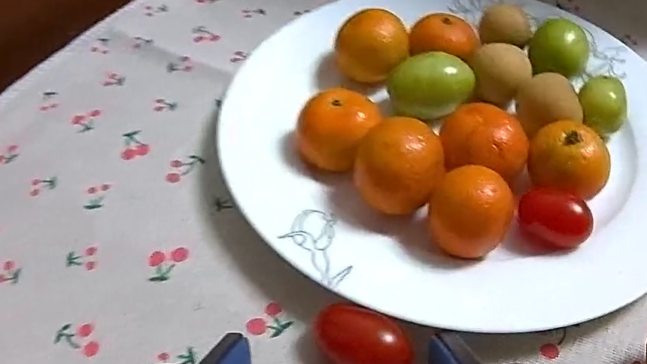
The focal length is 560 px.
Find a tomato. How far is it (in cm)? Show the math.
Location: (361, 342)
Endpoints: (314, 327), (413, 360)
Size in pixels = √((413 - 314)² + (360 - 327)²) = 104 px
Real size ≈ 3.1 cm
Depth = focal length × real size / size in pixels = 560 × 3.1 / 104 = 16.7 cm
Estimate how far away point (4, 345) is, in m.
0.171
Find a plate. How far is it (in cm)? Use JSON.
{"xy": [378, 261], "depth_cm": 17.9}
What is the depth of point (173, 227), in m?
0.206
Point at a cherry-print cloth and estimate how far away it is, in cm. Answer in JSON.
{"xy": [77, 237], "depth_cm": 20.2}
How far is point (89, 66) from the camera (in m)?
0.274
